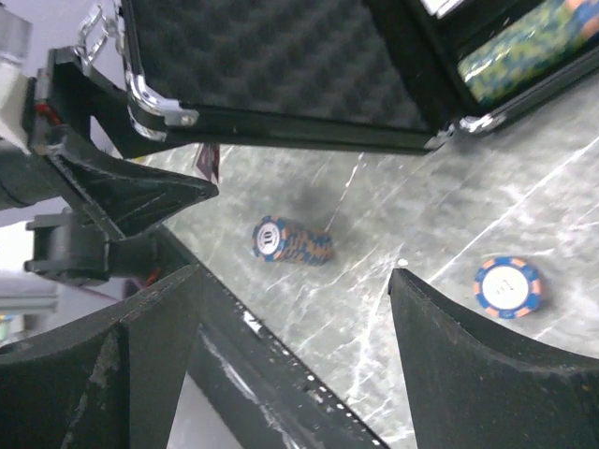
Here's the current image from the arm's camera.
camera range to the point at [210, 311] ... 0.49 m
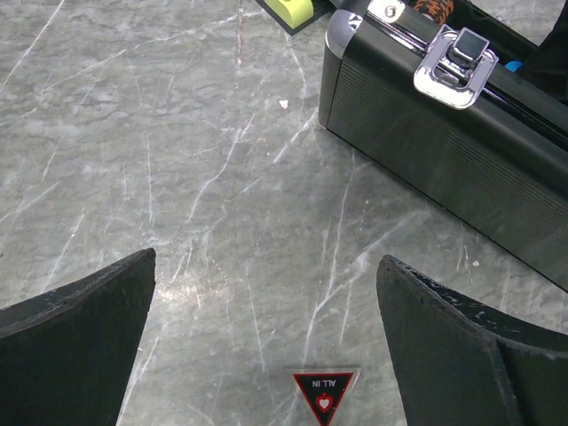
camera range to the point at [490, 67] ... 0.16 m
